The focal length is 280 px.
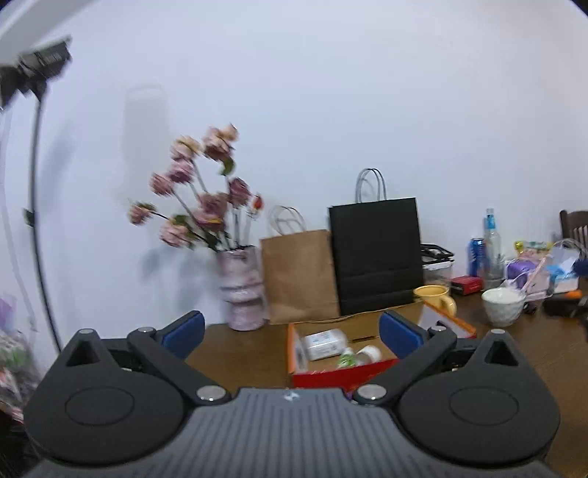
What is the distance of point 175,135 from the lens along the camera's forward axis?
0.84m

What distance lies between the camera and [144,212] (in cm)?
70.0

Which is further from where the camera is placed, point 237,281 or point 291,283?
point 291,283

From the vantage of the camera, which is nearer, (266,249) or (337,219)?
(337,219)

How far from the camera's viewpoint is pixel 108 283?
2.946 ft

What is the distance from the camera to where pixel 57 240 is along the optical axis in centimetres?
89.0

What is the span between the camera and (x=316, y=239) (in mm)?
800

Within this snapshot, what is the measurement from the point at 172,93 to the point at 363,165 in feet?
2.42

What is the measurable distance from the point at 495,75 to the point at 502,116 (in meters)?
0.20

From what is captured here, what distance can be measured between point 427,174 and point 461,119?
0.29 metres

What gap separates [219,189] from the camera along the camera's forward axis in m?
0.85

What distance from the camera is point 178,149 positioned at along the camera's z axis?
62.3cm

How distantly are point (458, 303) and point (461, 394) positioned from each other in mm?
808

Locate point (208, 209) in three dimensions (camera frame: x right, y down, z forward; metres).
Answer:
(-0.206, -0.088, 0.643)

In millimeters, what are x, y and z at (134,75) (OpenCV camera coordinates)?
(-650, -695, 822)

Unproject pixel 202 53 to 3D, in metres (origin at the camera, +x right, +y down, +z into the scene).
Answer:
(-0.346, -0.729, 0.810)

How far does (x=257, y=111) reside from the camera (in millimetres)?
827

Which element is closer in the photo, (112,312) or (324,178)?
(324,178)

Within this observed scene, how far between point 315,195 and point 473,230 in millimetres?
591

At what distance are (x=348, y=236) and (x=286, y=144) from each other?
1.168ft

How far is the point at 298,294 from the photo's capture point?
0.80 metres

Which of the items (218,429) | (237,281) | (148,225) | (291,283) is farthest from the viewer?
(148,225)

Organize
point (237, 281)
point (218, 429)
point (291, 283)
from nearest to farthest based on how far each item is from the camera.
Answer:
point (218, 429), point (237, 281), point (291, 283)
